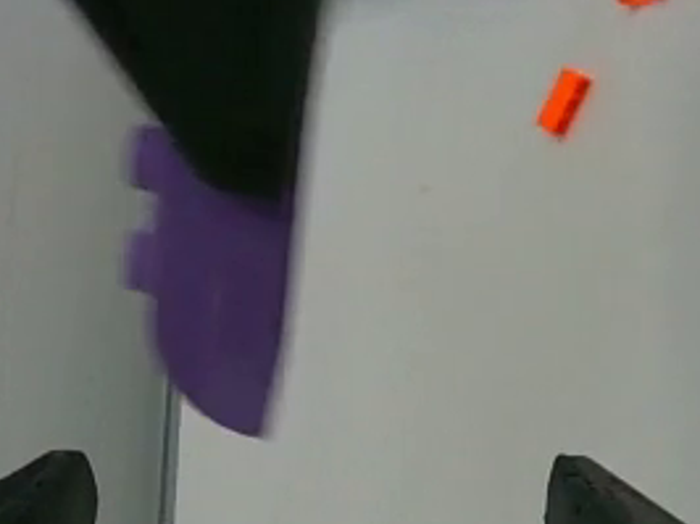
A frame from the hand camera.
<question>How far back from the lens is point (188,498) in millimetres? Number only.</question>
<answer>566</answer>
<question>How far back from the lens is point (506,283) in millimetres? Number only.</question>
<answer>410</answer>
<question>How far back from the lens is point (472,430) in millimetres? Number only.</question>
<answer>413</answer>
<question>How far back from the lens is point (482,264) in millimetres? Number only.</question>
<answer>421</answer>
<question>How far back from the lens is point (503,64) in millimetres? Number only.</question>
<answer>425</answer>
